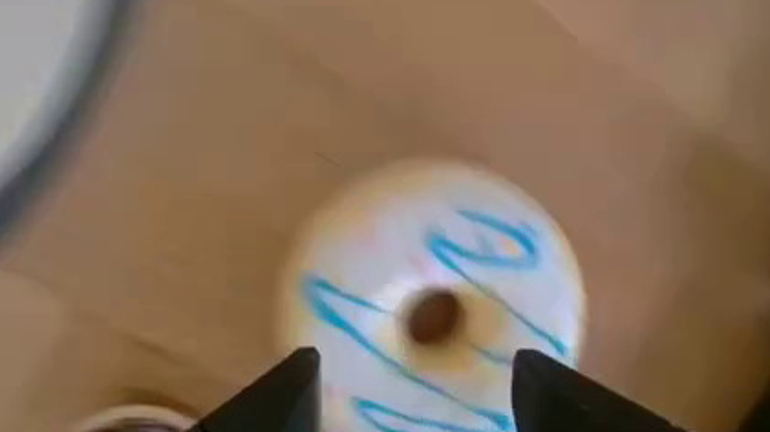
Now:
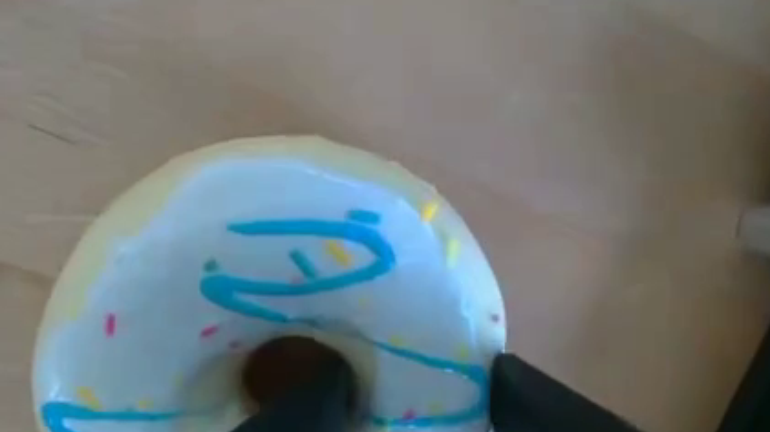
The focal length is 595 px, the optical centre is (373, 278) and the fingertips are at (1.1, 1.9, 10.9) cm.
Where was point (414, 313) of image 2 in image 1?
[538, 299]
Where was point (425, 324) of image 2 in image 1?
[542, 308]
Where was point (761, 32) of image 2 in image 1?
out of view
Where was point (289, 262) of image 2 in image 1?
[478, 241]
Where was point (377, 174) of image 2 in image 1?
[539, 215]
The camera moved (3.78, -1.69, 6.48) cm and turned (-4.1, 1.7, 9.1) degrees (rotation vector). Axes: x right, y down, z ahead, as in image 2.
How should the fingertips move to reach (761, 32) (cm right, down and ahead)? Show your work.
Same point in image 1: out of view, so can't triangulate
Estimated depth ≈ 14.2 cm
Right of the camera = (x − centre x) × depth / focal length = (761 − 373) × 14.2 / 595 = 9.3 cm
Down from the camera = (y − centre y) × depth / focal length = (32 − 278) × 14.2 / 595 = -5.9 cm
Offset = (right, down, depth) − fingertips = (9.3, -5.9, 14.2) − (1.1, 1.9, 10.9) = (8.2, -7.8, 3.3) cm
Between the fingers? no
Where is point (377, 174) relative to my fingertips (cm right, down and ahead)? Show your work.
Same point in image 1: (539, 215)
Lens distortion: small
Without the rotation = (539, 215) rotated by (4.1, -1.7, -9.1) degrees = (507, 148)
Parallax in x = 507 − 377 = 130 px
Pixels from centre = 507 − 373 = 134 px
Depth = (focal length × move right − pixels from centre × move ahead) / parallax = (595 × 3.78 − 134 × 6.48) / 130 = (2249.1 − 868.32) / 130 = 1380.78 / 130 = 10.6 cm
Right of the camera = (x − centre x) × depth / focal length = (377 − 373) × 10.6 / 595 = 0.1 cm
Down from the camera = (y − centre y) × depth / focal length = (174 − 278) × 10.6 / 595 = -1.9 cm
Offset = (right, down, depth) − fingertips = (0.1, -1.9, 10.6) − (1.1, 1.9, 10.9) = (-1.0, -3.8, -0.3) cm
Between the fingers? no
